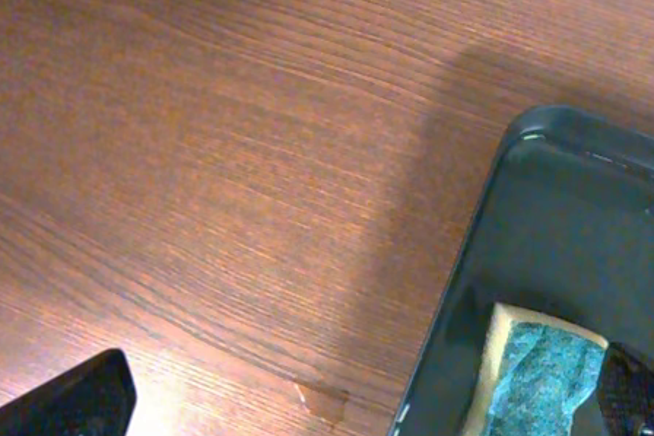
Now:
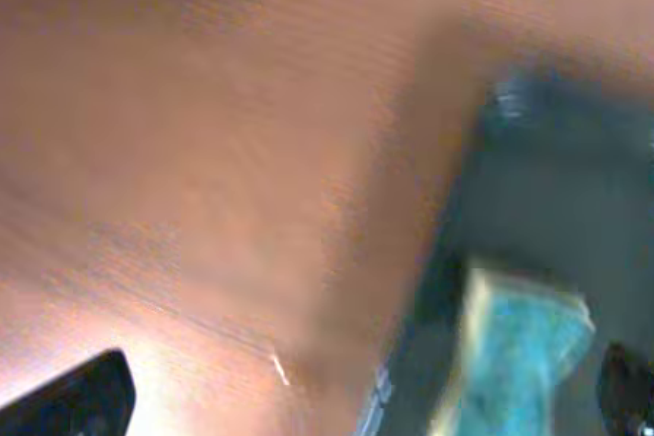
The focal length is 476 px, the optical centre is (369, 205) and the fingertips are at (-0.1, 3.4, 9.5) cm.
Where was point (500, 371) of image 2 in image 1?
[523, 411]
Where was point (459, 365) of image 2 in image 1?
[480, 404]
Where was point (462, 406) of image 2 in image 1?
out of view
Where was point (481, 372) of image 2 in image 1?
[503, 412]
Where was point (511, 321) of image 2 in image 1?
[534, 359]
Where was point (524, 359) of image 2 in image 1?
[548, 399]
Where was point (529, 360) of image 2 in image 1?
[552, 400]
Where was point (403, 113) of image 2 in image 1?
[426, 145]
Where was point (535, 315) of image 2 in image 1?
[558, 353]
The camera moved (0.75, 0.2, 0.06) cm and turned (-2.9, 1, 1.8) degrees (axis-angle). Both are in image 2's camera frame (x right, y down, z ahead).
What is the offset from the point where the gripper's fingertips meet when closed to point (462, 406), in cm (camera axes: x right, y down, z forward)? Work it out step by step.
Match in image 1: out of view, so can't triangulate
Estimated depth: about 22.8 cm
Right of the camera = (x - centre x) * depth / focal length = (462 - 369) * 22.8 / 476 = 4.5 cm
Down from the camera = (y - centre y) * depth / focal length = (406 - 205) * 22.8 / 476 = 9.6 cm
From the fingertips = (right, down, depth) - fingertips = (4.5, 9.6, 22.8) - (-0.1, 3.4, 9.5) = (4.6, 6.2, 13.3) cm
Between the fingers? no
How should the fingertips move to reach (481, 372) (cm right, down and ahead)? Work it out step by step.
Match in image 1: (503, 412)
Lens distortion: small, but the parallax is too slight for a reliable depth
Estimated depth: about 22.6 cm
Right of the camera = (x - centre x) * depth / focal length = (481 - 369) * 22.6 / 476 = 5.3 cm
Down from the camera = (y - centre y) * depth / focal length = (372 - 205) * 22.6 / 476 = 7.9 cm
From the fingertips = (right, down, depth) - fingertips = (5.3, 7.9, 22.6) - (-0.1, 3.4, 9.5) = (5.4, 4.5, 13.1) cm
Between the fingers? no
